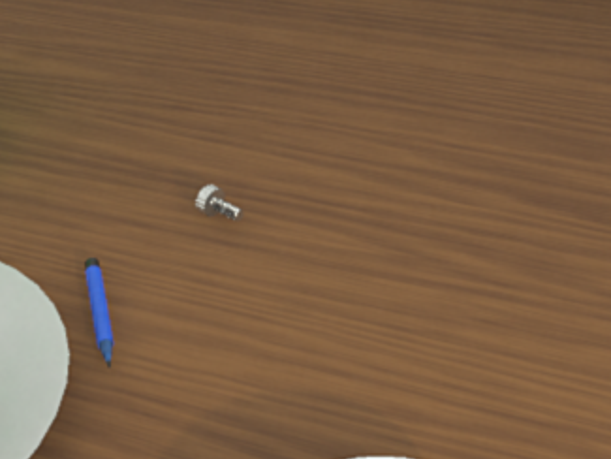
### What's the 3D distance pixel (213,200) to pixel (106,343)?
5.3 inches

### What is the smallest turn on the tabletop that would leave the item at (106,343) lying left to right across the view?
76°

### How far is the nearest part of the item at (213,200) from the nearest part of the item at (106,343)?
2.9 inches

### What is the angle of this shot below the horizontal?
37°

